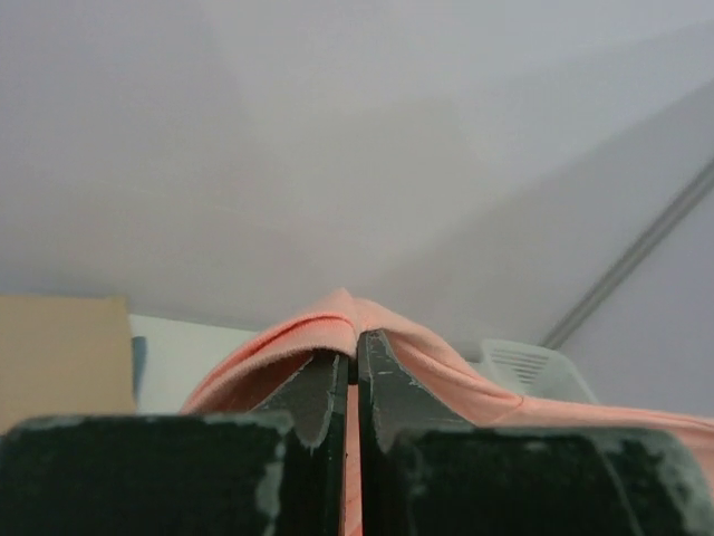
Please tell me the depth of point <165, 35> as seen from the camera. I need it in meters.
~0.566 m.
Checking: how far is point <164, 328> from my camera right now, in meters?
~0.820 m.
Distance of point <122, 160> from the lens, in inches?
~25.7 in.
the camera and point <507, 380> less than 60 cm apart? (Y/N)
N.
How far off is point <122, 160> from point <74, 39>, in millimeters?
~154 mm.
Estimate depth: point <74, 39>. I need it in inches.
~21.7 in.
